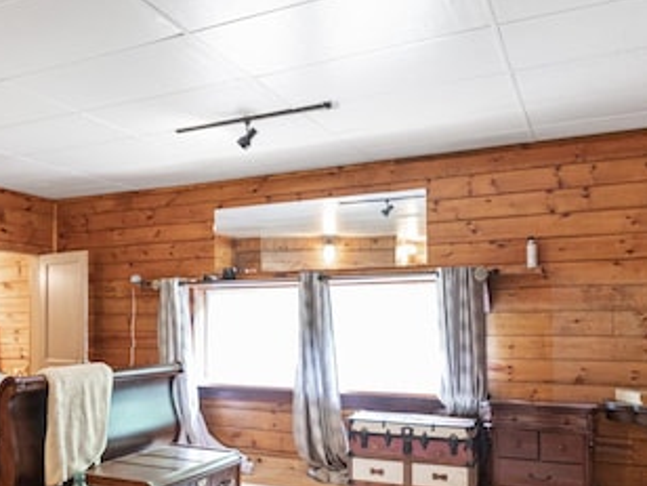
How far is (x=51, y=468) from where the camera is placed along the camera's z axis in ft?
10.7

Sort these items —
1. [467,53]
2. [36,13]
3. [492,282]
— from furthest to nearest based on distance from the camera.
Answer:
[492,282]
[467,53]
[36,13]

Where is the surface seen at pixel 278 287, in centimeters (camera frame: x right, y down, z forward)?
(-42, 41, 578)

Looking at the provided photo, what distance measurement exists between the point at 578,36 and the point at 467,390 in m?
2.56

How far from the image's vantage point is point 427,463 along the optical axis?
438cm

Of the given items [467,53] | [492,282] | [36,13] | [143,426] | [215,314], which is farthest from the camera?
[215,314]

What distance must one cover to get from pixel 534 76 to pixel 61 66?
7.86 feet

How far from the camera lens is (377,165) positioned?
536cm

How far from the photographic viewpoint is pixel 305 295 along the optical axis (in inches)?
210

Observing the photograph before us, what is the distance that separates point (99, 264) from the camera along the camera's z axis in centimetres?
624

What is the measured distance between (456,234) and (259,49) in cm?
251

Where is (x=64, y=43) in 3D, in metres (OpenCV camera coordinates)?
(-1.17, -0.89, 2.88)

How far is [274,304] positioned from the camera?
19.1 ft

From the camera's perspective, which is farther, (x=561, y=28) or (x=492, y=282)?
(x=492, y=282)

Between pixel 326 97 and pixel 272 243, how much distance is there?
225cm

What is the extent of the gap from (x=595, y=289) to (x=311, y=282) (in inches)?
80.6

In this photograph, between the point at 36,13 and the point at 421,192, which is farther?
the point at 421,192

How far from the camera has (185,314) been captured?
5749mm

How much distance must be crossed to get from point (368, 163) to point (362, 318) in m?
1.27

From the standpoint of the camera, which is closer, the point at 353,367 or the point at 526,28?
the point at 526,28

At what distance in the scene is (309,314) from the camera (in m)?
5.32

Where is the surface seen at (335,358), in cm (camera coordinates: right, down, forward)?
(8, 95, 524)

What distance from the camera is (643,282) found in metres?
4.58
